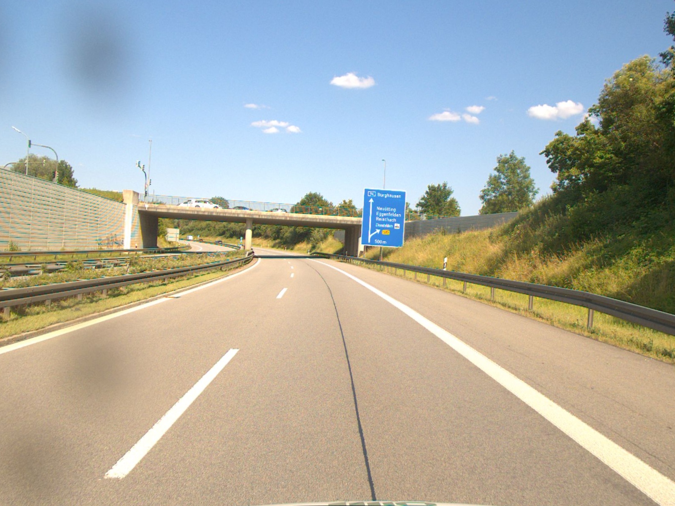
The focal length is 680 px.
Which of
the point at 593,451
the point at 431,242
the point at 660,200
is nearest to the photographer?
the point at 593,451

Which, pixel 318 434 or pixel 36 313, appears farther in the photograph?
pixel 36 313

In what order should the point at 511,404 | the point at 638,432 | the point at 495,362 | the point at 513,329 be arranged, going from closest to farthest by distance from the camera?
1. the point at 638,432
2. the point at 511,404
3. the point at 495,362
4. the point at 513,329

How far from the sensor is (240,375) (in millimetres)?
8515

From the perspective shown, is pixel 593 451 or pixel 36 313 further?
pixel 36 313

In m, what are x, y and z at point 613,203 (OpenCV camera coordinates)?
(11.43, -1.94, 28.08)

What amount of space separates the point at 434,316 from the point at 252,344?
18.8 feet

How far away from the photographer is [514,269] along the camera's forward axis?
102 ft

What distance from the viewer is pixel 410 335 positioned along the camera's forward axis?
40.4 feet

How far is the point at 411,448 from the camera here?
552cm

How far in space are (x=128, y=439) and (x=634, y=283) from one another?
1750 centimetres

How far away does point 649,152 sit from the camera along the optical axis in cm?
2784

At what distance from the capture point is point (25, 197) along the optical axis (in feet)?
174

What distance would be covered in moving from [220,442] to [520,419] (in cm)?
277

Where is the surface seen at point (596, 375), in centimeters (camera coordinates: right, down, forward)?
(320, 145, 839)

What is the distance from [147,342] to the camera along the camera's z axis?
1160 centimetres

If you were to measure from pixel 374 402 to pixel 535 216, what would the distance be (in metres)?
34.3

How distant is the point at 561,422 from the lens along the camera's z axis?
6.09 meters

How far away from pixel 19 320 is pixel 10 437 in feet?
26.5

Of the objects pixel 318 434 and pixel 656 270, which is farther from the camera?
pixel 656 270

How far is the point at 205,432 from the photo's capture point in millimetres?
5825

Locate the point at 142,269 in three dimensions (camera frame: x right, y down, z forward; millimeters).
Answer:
(-7018, 551, 24585)

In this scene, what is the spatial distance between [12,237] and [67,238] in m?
12.6
